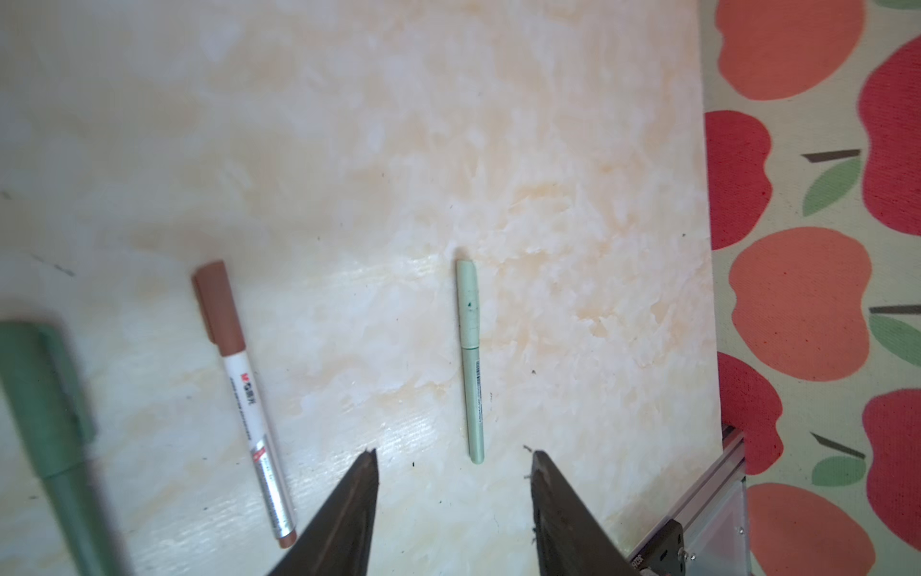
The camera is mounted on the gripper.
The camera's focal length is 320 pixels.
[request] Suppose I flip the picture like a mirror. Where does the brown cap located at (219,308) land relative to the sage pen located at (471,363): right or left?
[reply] right
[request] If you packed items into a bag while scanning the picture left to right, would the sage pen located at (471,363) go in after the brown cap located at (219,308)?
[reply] yes
